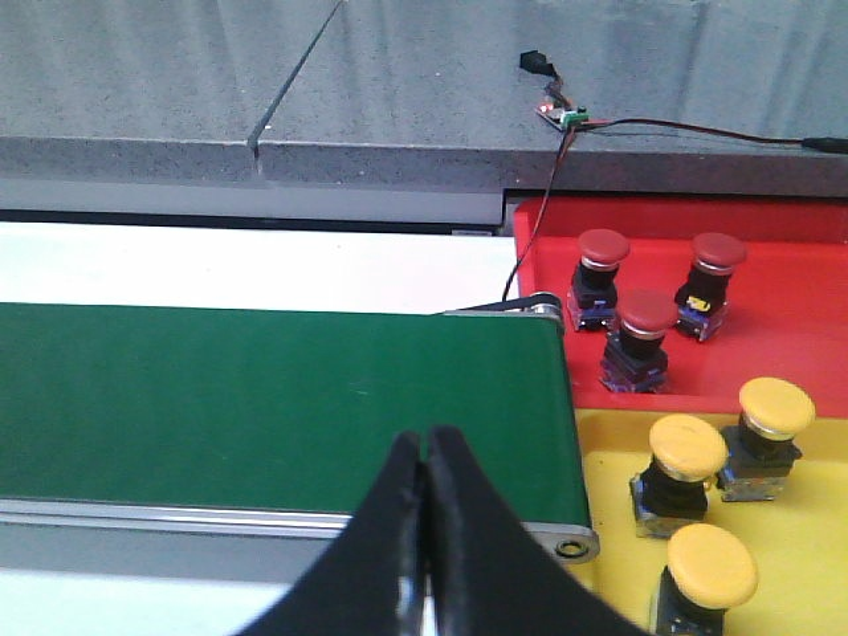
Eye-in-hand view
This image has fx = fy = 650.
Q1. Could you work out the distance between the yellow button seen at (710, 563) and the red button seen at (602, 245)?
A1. 240 mm

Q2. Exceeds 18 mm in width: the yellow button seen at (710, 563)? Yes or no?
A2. Yes

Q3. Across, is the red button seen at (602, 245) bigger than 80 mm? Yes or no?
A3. No

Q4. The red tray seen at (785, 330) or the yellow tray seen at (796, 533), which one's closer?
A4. The yellow tray

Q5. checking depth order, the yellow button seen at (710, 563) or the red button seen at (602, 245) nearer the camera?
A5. The yellow button

